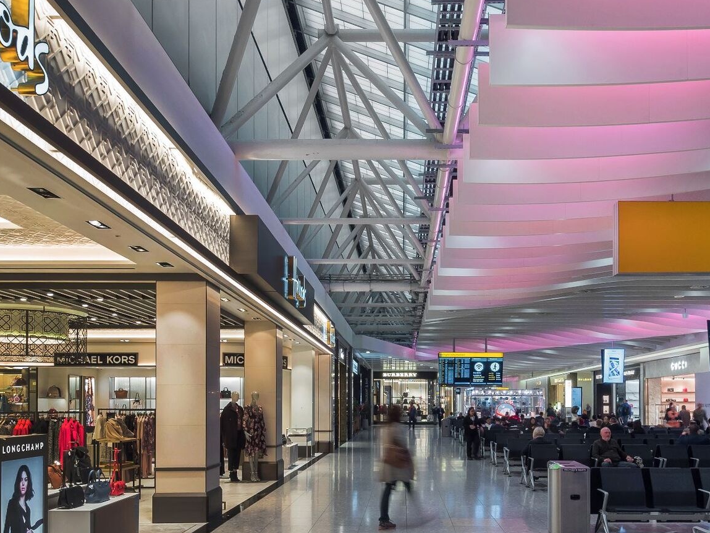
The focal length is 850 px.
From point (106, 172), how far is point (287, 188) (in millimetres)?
9440

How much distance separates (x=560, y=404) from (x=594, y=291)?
43.4 metres

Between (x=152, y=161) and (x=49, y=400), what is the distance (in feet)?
55.4

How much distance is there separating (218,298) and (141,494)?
14.3ft

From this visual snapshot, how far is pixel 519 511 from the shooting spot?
12.9 metres

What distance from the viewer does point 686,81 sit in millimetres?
6761

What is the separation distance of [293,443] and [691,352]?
15562mm

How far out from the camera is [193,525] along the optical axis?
37.5ft

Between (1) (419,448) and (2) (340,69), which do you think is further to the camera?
(1) (419,448)

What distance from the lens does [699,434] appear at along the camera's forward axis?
19.4 meters

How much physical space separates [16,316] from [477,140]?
952cm

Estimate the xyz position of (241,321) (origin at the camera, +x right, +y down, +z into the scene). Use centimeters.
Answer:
(-267, 132, 2044)

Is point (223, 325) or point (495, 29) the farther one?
point (223, 325)

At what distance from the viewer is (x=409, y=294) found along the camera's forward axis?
37.6 metres

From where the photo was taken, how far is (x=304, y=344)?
25820mm

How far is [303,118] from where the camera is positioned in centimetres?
1292

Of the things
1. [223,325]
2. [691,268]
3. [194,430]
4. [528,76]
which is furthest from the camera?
[223,325]

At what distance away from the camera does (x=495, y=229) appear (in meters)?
12.9

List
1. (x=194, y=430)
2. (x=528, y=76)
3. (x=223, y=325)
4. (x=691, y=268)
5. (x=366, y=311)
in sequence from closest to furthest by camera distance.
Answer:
(x=528, y=76), (x=691, y=268), (x=194, y=430), (x=223, y=325), (x=366, y=311)

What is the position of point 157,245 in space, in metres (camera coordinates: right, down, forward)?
(-2.04, -0.20, 8.99)

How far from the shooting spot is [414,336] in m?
50.5

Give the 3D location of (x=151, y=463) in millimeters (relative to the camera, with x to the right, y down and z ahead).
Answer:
(-4349, 4249, 18405)

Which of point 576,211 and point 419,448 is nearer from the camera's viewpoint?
point 576,211
